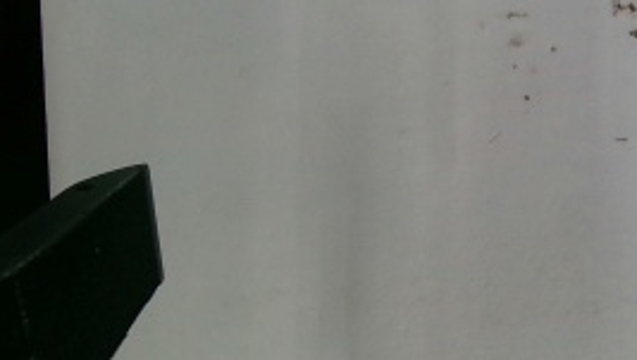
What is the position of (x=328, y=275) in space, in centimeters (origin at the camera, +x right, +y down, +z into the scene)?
(0.4, 3.7, 20.5)

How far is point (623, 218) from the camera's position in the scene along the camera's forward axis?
7.72 inches

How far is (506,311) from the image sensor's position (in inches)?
7.94

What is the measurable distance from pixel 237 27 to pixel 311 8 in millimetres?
30

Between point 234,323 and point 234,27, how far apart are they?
115 millimetres

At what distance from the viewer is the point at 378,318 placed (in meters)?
0.205

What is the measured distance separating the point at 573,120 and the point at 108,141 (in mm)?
182

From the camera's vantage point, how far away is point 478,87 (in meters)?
0.197

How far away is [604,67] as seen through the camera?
0.193 metres

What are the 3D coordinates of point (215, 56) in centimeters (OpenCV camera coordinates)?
(-3.9, -4.8, 20.3)

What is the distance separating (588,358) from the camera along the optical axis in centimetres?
20.1

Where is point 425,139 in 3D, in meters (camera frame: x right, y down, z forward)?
(0.042, -0.016, 0.199)

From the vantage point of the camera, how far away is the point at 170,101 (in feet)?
0.673

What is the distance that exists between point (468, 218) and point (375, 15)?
0.087 meters

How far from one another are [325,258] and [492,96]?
0.091m

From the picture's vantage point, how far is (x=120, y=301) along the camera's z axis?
0.283 feet

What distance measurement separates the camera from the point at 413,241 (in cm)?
20.2

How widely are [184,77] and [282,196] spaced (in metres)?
0.060
